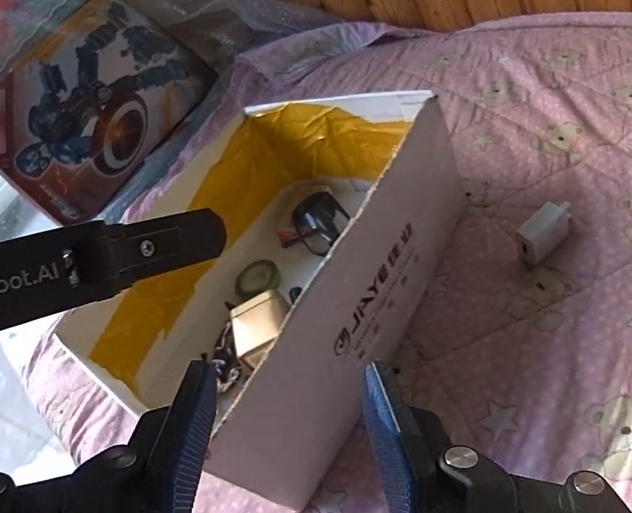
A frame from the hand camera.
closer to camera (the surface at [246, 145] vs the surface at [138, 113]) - the surface at [246, 145]
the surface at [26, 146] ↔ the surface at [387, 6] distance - 70 centimetres
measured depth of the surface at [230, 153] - 45 centimetres
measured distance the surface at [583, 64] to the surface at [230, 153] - 45 centimetres
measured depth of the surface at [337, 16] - 74 centimetres
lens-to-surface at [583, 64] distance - 45 centimetres
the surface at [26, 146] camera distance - 67 centimetres
